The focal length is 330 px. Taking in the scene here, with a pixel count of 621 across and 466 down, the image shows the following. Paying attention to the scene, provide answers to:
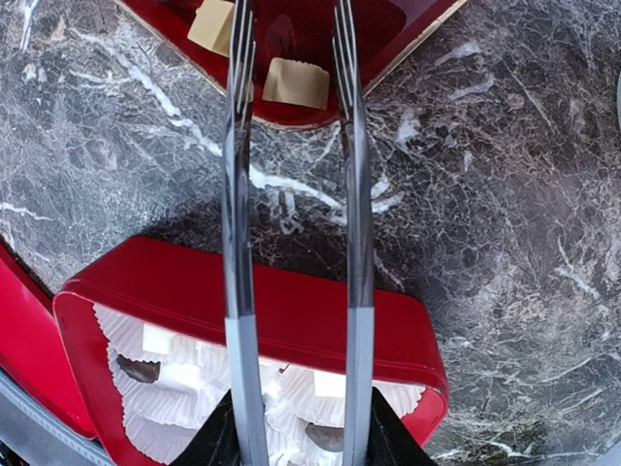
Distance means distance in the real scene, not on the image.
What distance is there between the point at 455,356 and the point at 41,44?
0.313 m

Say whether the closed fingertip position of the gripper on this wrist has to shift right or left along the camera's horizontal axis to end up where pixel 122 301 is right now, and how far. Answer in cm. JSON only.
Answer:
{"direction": "left", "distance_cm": 7.3}

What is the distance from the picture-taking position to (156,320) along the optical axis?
115 millimetres

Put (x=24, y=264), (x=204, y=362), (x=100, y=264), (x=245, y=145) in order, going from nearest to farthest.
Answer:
(x=245, y=145) < (x=100, y=264) < (x=204, y=362) < (x=24, y=264)

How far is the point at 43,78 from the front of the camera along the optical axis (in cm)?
14.4

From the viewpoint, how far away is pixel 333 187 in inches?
5.78

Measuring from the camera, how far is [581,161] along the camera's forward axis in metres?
0.122

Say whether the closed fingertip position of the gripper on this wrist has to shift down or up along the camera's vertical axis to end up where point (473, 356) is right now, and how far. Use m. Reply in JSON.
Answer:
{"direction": "down", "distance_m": 0.021}

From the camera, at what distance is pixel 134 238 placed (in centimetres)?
16.9

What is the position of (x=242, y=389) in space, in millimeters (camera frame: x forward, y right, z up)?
(67, -13, -34)

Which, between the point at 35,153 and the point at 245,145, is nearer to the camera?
the point at 245,145

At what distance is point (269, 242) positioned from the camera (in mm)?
161

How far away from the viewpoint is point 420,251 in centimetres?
15.2

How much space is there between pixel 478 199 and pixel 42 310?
0.315 meters

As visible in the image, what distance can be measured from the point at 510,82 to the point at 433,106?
40mm

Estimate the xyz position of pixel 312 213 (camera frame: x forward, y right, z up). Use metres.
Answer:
(0.152, 0.005, 0.009)

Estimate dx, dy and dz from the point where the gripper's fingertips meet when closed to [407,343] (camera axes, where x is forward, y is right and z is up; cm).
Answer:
(3.3, 4.3, 0.7)

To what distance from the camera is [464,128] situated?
0.128 m

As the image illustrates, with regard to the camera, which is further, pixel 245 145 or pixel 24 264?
pixel 24 264

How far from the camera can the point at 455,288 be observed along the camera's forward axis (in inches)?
6.14

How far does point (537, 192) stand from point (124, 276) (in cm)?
19.7

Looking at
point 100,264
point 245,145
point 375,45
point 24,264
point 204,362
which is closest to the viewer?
point 245,145

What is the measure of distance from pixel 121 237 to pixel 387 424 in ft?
0.553

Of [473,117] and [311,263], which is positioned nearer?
[473,117]

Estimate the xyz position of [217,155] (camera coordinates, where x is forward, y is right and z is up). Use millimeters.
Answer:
(149, -39, 36)

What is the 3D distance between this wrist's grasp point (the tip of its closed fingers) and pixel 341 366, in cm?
2.3

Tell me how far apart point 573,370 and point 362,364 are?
0.704 ft
